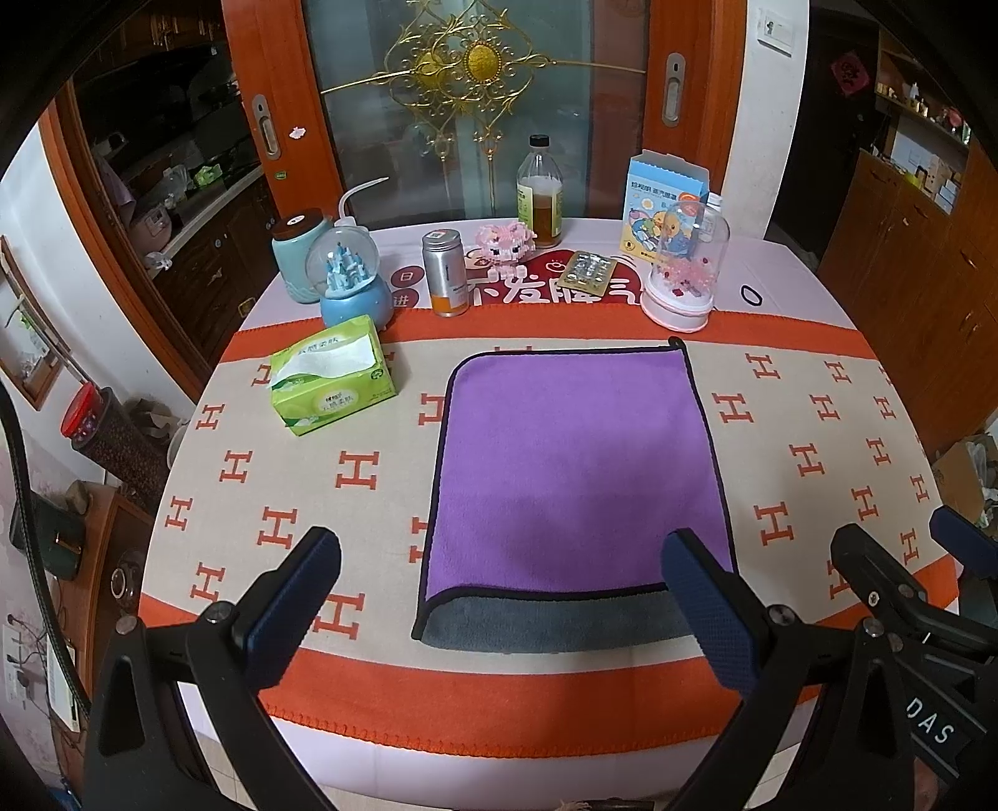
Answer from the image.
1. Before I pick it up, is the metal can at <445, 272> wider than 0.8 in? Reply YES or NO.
YES
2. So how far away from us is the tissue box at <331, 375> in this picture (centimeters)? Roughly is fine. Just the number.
37
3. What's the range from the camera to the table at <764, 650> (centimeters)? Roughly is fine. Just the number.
6
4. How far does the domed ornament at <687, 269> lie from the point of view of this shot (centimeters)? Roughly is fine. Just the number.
42
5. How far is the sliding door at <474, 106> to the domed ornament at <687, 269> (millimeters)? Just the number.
486
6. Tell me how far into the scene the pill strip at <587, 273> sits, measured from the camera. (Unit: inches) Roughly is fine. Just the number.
22
